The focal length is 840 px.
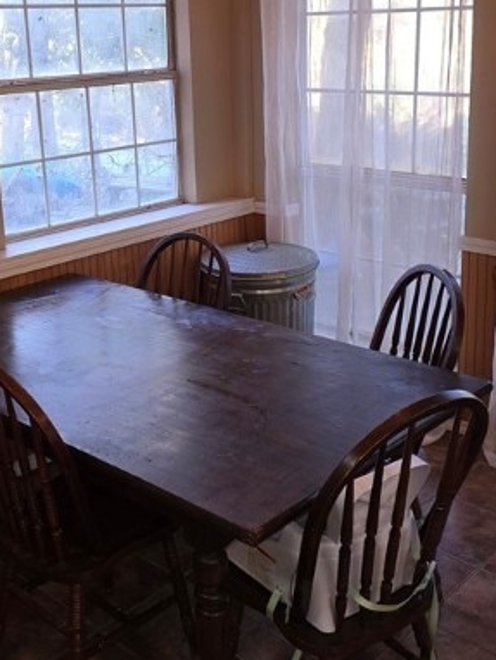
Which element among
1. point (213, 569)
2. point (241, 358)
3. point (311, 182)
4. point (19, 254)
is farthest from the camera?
point (311, 182)

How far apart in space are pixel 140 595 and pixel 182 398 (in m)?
0.75

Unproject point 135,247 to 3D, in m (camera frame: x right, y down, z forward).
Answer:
(-0.47, -0.35, 3.49)

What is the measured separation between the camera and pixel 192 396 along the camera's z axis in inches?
85.1

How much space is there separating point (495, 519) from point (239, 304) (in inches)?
46.2

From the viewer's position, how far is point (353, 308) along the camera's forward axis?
360cm

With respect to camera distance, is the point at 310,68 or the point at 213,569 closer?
the point at 213,569

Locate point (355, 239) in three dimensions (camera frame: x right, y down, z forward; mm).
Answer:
(442, -382, 3512)

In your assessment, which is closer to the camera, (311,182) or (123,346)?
(123,346)

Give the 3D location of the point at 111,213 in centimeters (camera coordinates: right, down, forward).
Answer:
(-59, -50, 355)

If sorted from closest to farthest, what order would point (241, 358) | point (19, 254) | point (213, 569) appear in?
1. point (213, 569)
2. point (241, 358)
3. point (19, 254)

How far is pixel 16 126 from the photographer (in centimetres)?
310

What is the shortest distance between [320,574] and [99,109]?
2281 millimetres

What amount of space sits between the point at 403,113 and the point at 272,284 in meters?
0.84

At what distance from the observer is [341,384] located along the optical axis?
2.22 m

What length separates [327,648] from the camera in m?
1.77

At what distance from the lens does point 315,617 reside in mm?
1777

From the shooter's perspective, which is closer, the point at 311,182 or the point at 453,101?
the point at 453,101

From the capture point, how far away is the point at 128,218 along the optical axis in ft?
11.8

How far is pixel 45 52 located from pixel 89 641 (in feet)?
6.94

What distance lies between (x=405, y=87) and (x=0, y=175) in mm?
1588

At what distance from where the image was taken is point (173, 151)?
379cm

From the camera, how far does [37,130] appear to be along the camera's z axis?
317cm
